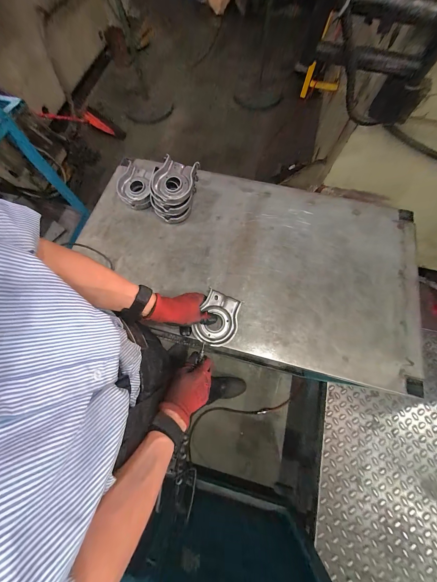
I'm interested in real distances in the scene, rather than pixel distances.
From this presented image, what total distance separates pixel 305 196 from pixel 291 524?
1.161 m

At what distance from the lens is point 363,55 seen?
0.354 m

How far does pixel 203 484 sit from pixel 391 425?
2.607ft

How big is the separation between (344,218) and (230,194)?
34.0cm

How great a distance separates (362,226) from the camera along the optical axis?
597mm

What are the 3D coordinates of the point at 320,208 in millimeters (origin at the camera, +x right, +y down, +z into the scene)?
(301, -247, 615)

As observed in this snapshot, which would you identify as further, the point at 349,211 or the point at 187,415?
the point at 349,211

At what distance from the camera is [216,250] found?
1.844ft

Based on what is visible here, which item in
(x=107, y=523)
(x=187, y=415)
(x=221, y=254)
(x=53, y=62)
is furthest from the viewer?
(x=53, y=62)

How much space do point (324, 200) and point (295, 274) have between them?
0.267 meters

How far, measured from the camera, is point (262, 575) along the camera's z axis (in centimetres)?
58.3

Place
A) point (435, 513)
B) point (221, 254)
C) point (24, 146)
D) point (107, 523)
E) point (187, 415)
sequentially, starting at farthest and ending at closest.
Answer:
point (24, 146) → point (435, 513) → point (221, 254) → point (187, 415) → point (107, 523)

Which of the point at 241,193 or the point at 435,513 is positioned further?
the point at 435,513

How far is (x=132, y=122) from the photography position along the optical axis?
6.207 feet

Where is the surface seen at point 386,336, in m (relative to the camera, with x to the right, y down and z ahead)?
(0.398, 0.105, 0.499)

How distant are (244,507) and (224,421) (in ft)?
1.055

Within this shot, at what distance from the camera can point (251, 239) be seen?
574 millimetres

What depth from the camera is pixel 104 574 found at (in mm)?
213

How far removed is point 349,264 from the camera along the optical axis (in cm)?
56.5

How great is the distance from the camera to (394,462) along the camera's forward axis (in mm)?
774

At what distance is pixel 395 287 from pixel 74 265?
0.701m

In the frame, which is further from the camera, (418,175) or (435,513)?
(435,513)

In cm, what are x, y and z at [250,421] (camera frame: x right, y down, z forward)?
(16.7, 67.1, 109.7)
